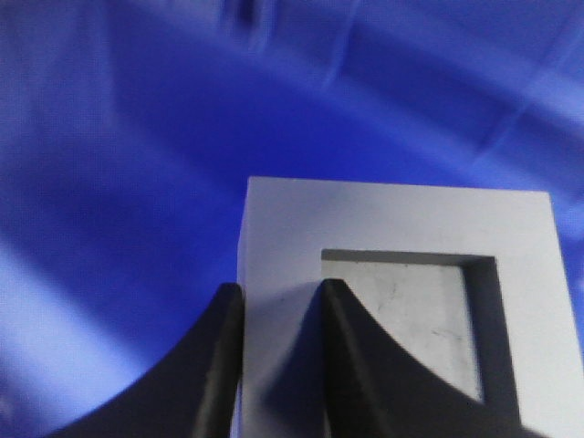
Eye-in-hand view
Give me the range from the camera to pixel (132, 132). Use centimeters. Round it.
51 centimeters.
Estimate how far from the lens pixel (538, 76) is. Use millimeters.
411 millimeters.
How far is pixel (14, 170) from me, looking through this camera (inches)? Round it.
18 inches.
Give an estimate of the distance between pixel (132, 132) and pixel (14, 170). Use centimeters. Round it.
12 centimeters.
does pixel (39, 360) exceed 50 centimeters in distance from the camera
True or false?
False.
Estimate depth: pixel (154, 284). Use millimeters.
397 millimeters.
